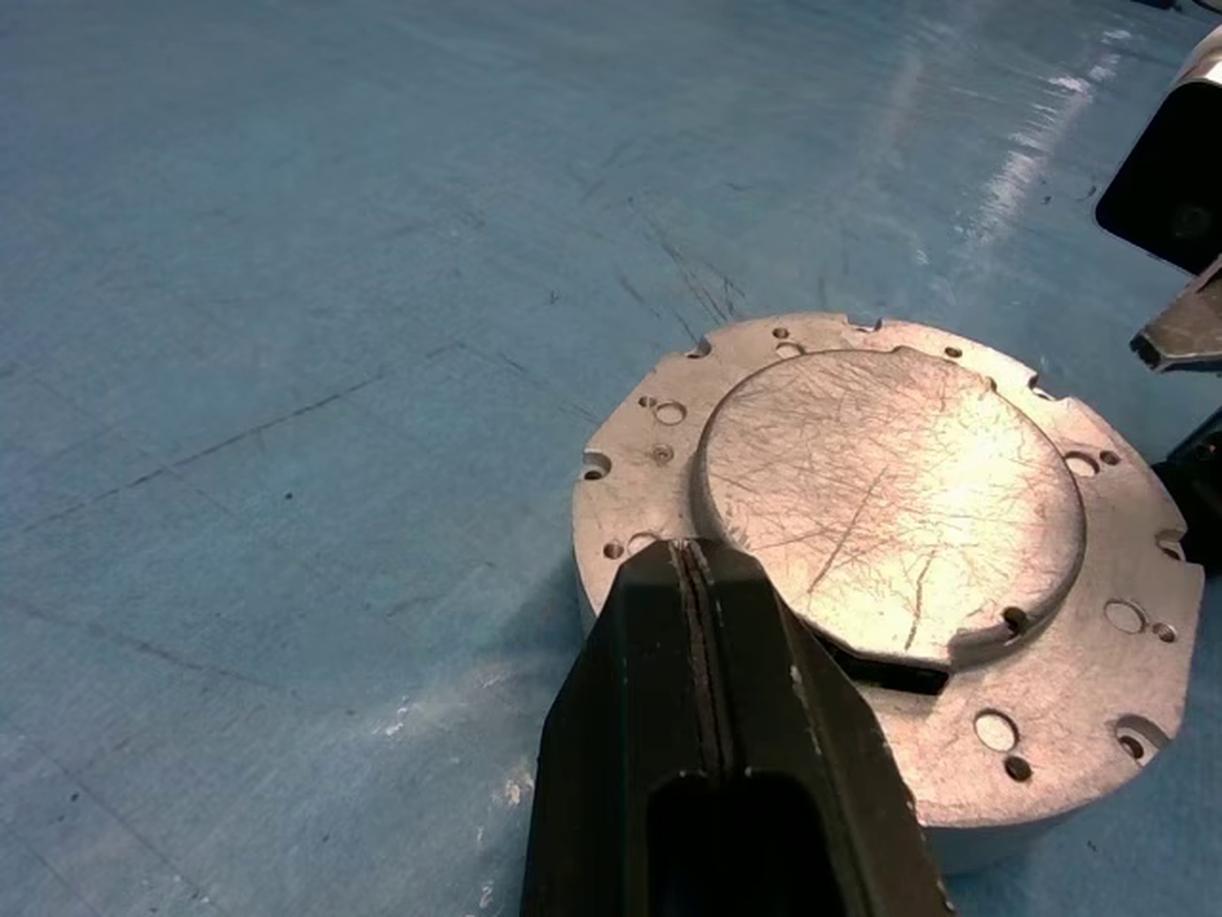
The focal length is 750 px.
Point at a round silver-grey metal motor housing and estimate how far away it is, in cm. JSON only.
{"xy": [948, 516], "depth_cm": 10.7}
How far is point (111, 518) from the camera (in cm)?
13.6
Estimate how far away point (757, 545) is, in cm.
10.1
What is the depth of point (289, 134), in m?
0.241
